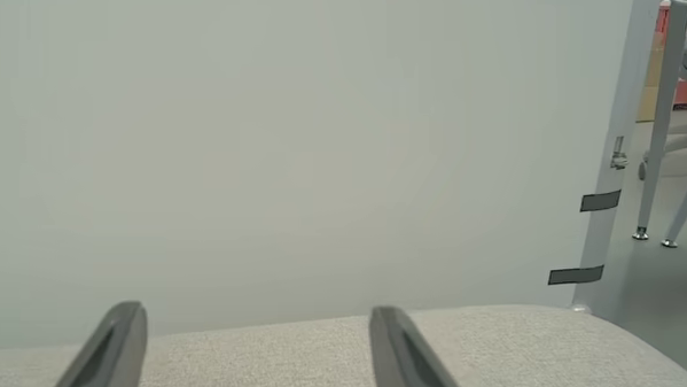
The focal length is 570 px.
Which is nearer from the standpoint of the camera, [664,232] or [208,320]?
[208,320]

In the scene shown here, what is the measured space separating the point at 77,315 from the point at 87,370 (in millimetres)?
627

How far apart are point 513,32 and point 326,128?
0.208 metres

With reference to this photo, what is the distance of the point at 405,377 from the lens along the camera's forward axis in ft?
0.290

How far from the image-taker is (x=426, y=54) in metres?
0.620

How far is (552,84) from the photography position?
657mm

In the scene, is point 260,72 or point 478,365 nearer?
point 478,365

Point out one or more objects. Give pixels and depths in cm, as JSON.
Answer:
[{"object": "pale panel", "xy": [78, 87], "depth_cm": 55.8}]

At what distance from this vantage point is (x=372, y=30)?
0.602 m

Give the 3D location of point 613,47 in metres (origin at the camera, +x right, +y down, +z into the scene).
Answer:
(0.273, -0.147, 0.658)

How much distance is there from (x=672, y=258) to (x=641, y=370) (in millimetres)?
1521

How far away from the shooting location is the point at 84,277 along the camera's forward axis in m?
0.617

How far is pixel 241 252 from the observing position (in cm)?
64.7

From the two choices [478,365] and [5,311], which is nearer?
[478,365]

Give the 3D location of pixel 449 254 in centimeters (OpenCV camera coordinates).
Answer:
(12.3, 7.5, 69.9)

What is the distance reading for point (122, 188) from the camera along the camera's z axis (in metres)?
0.597

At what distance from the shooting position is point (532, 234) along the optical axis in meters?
0.710

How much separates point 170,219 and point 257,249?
0.352ft
